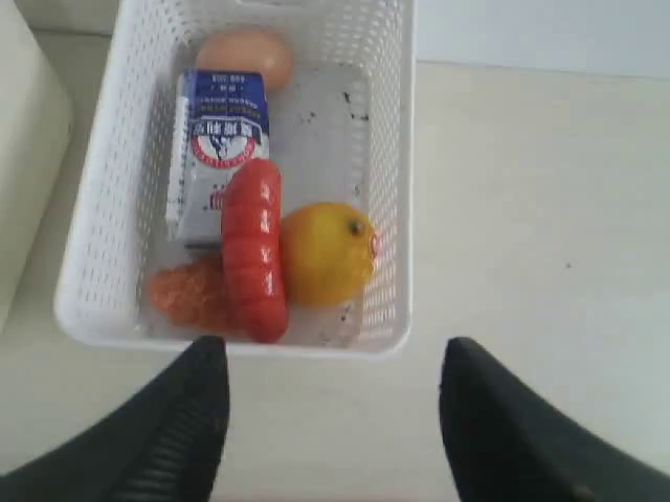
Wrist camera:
Input: Find the left/right offset of the egg at (x=243, y=54) relative to the tips of the gripper.
A) 51 millimetres right B) 51 millimetres left
Output: B
Input: How far must you still advance to be level with the egg at (x=243, y=54)?
A) 218 millimetres B) 47 millimetres C) 101 millimetres
Output: A
Input: wrist cam says up or down from the gripper's centerline for the egg at (x=243, y=54)?
A) down B) up
Output: B
